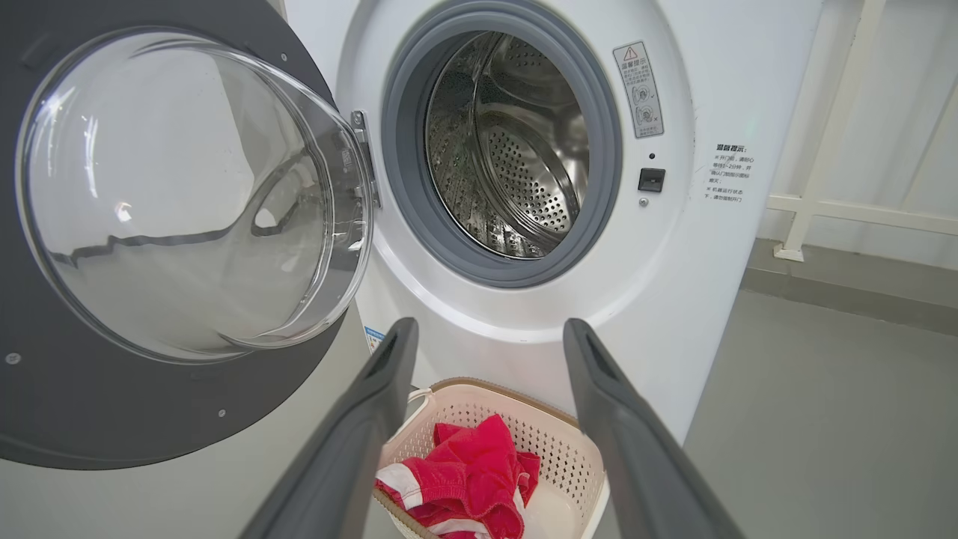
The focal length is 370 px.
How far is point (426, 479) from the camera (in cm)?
41.1
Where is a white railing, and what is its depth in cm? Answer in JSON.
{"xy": [806, 204], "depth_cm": 88.3}
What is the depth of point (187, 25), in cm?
27.8
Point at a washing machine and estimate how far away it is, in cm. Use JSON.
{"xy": [477, 163], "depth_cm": 74.7}
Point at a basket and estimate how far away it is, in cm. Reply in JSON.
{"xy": [464, 399], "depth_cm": 57.1}
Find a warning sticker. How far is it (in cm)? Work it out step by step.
Pixel: (630, 55)
Edge pixels: (628, 45), (652, 135)
Apparent span = sqrt((652 - 628)**2 + (135 - 45)**2) = 93 px
Actual span ~ 7.8 cm
Distance from the camera = focal length * actual span / apparent span = 370 * 7.8 / 93 = 31.0 cm
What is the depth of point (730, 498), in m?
0.50
